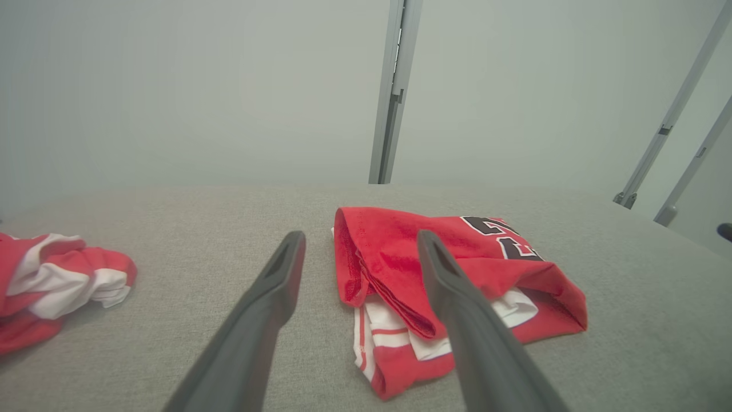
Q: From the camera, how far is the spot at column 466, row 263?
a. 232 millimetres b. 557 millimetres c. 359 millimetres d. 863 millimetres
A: a. 232 millimetres
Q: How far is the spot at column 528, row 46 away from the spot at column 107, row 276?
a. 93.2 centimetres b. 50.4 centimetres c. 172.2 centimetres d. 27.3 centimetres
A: a. 93.2 centimetres
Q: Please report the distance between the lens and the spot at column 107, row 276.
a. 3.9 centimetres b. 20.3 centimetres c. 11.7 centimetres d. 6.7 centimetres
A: b. 20.3 centimetres
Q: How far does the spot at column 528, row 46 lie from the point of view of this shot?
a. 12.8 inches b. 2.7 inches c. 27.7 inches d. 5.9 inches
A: c. 27.7 inches
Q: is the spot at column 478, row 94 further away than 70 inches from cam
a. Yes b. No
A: b. No
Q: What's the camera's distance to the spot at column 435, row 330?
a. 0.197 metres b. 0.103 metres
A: a. 0.197 metres
